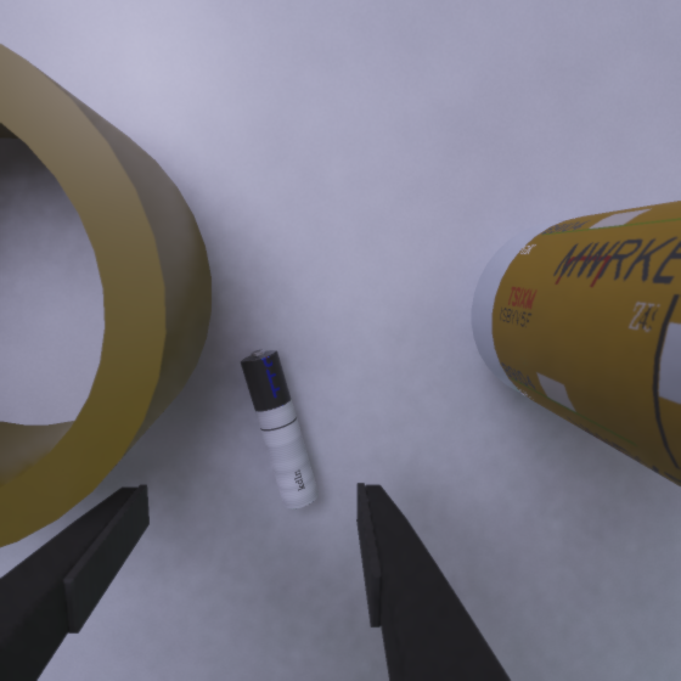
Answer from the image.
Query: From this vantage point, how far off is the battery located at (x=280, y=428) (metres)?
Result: 0.129m
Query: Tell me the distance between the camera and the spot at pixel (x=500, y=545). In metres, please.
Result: 0.153m
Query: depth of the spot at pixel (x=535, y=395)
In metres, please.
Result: 0.116m
